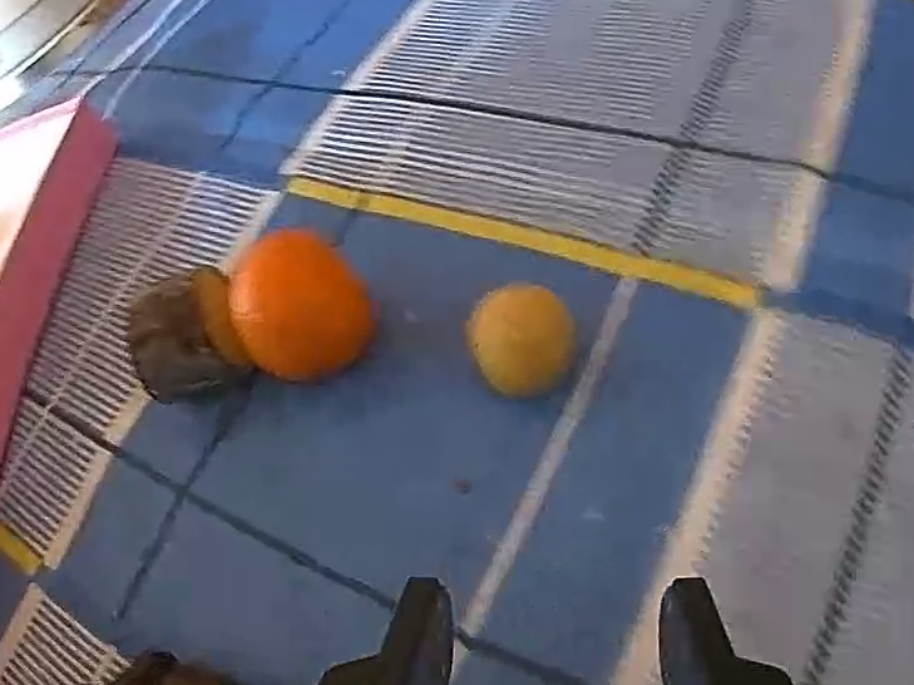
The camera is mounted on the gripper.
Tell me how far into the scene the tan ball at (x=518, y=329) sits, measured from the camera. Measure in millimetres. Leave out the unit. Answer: 190
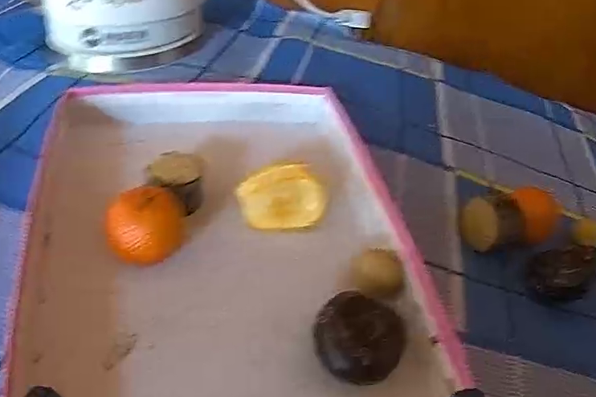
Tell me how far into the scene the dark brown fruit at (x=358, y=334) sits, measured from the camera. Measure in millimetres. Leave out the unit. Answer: 209
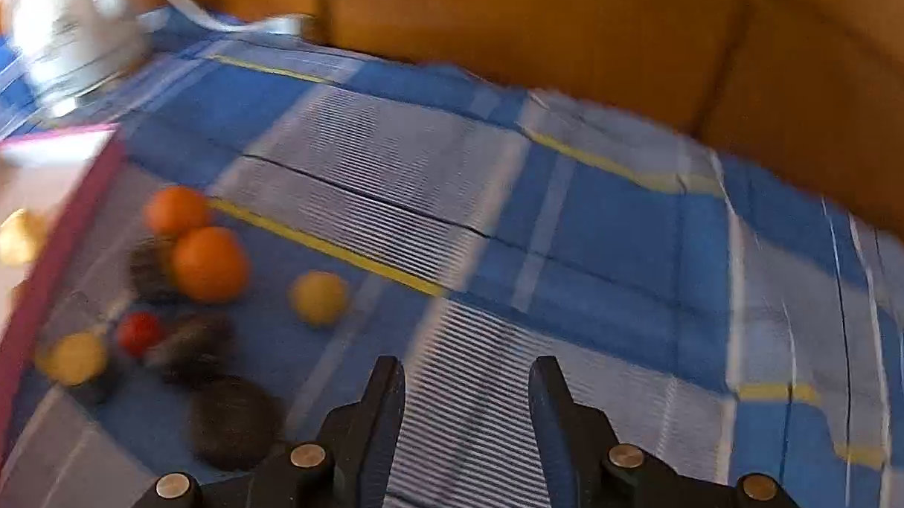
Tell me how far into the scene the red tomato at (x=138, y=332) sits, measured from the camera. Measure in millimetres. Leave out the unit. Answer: 186
